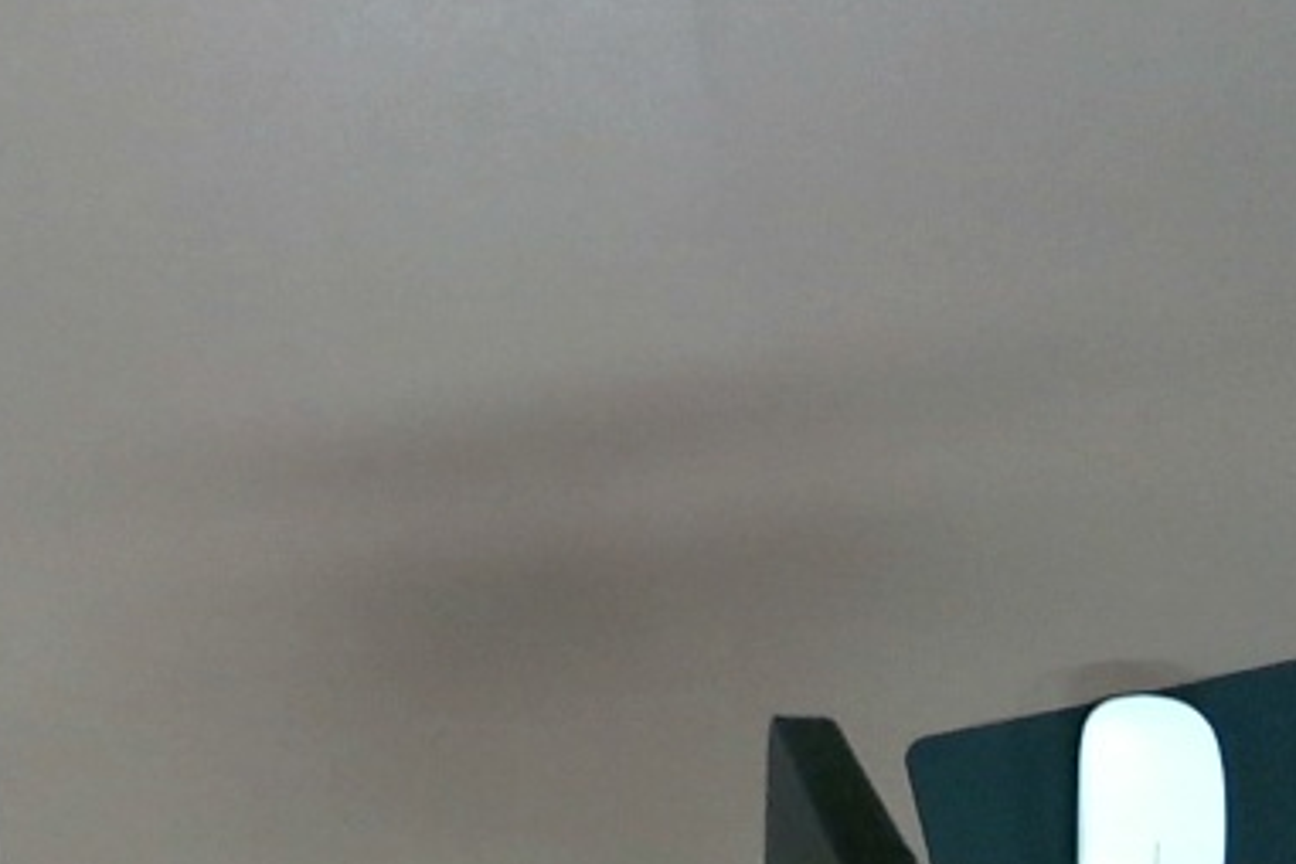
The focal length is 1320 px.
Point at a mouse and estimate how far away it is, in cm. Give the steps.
Position in the image: (1151, 760)
Endpoints: (1080, 821), (1226, 821)
Size in pixels = 1226 − 1080 = 146 px
Actual size ≈ 5.8 cm
Depth = focal length × actual size ÷ size in pixels = 1320 × 5.8 ÷ 146 = 52.4 cm
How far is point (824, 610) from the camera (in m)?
0.575
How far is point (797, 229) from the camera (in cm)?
55.8
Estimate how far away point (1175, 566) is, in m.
0.556
